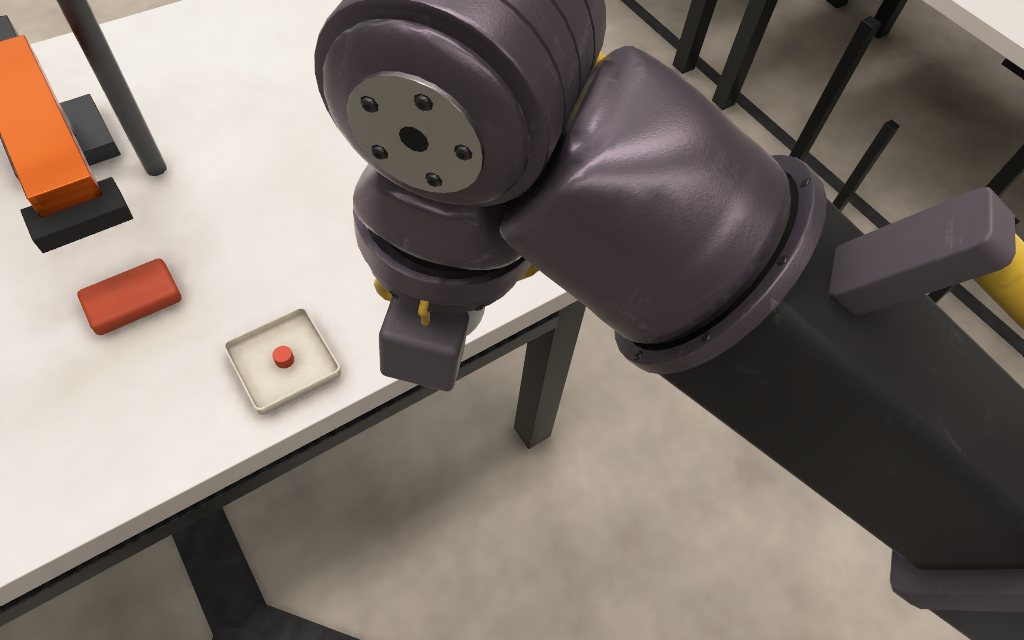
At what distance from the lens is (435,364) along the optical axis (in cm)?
28.1

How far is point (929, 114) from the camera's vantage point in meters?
2.606

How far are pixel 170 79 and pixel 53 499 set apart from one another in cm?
82.2

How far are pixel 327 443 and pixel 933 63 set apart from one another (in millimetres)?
2783

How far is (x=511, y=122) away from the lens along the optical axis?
0.577 feet

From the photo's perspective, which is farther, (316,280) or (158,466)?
(316,280)

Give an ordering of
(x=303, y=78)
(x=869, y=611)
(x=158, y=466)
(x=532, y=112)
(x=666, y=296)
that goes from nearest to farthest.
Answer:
1. (x=532, y=112)
2. (x=666, y=296)
3. (x=158, y=466)
4. (x=303, y=78)
5. (x=869, y=611)

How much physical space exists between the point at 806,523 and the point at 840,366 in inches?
68.51

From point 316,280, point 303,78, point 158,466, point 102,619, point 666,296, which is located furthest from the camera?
point 102,619

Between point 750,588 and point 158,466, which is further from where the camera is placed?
point 750,588

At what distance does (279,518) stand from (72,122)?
94.6cm

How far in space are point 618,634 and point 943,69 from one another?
97.09 inches

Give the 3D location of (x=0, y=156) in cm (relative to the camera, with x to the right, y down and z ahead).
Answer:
(-88.7, -28.4, 124.7)

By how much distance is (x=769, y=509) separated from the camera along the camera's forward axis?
1775 millimetres

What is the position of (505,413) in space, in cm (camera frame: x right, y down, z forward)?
(-1.7, 24.3, 186.8)

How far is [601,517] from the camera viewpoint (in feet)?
5.700

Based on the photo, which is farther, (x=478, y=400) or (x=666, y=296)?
(x=478, y=400)

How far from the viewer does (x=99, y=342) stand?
1067 mm

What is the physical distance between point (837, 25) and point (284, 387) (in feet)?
9.018

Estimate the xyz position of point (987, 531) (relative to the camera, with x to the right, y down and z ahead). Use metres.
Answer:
(0.168, 0.075, 0.253)

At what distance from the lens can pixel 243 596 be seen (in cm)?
158.6

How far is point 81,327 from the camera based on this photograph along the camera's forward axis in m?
1.079

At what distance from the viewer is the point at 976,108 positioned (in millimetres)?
2641
